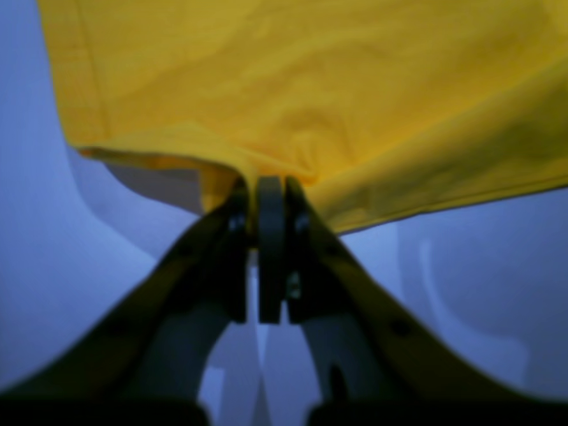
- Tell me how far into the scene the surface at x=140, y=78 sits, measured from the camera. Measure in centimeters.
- 17.6 centimeters
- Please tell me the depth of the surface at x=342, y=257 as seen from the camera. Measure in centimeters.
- 8.5 centimeters
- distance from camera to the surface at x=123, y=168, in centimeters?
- 16.3 centimeters
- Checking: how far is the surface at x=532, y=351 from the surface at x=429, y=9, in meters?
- 0.172 meters
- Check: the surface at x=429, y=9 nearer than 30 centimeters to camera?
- yes
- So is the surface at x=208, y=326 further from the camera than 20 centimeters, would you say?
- no
